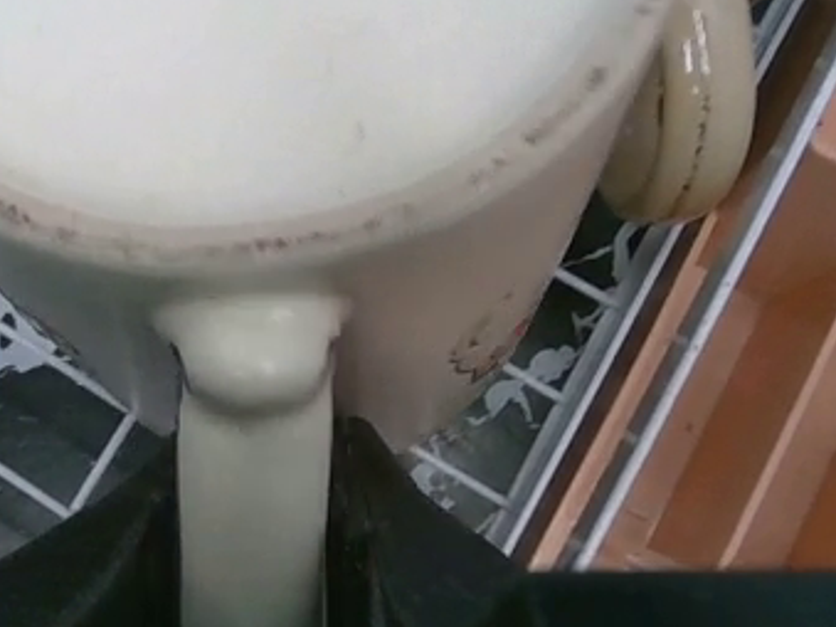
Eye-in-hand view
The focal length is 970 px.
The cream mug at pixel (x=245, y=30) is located 68 millimetres from the end effector's fingertips.
